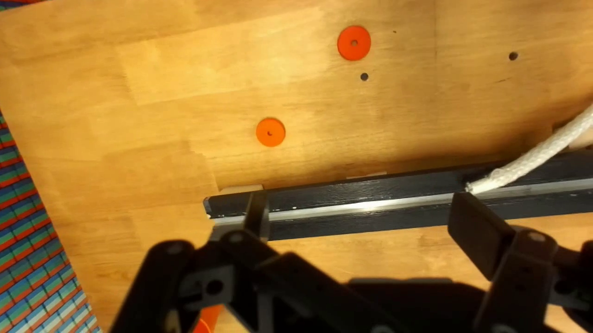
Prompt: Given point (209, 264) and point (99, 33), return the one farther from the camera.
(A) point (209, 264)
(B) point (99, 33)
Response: B

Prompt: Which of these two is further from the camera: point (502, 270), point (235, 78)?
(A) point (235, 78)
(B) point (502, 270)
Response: A

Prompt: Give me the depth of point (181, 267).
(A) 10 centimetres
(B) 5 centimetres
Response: A

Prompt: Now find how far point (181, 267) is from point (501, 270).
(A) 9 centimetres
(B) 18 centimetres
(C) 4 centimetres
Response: A

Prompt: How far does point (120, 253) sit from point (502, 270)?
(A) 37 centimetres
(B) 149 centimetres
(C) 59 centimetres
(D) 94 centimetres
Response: C

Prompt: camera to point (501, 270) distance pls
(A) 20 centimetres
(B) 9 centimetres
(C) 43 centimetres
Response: B

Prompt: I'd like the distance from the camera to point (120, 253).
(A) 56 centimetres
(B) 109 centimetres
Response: A

